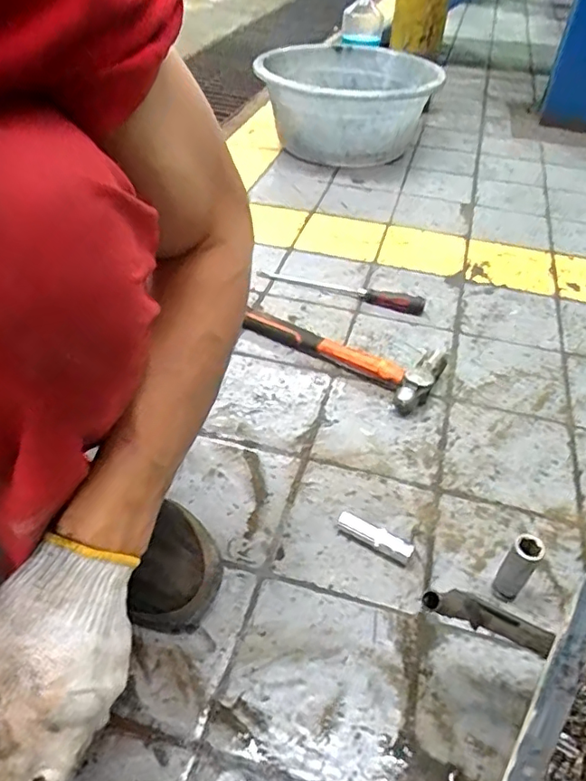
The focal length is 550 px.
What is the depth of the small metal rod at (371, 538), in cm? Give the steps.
Endpoints: (338, 517), (411, 557)
True span ≈ 8.5 cm
Apparent span = √((411 − 338)² + (557 − 517)²) = 83 px
Depth = focal length × true span / apparent span = 550 × 8.5 / 83 = 56.3 cm
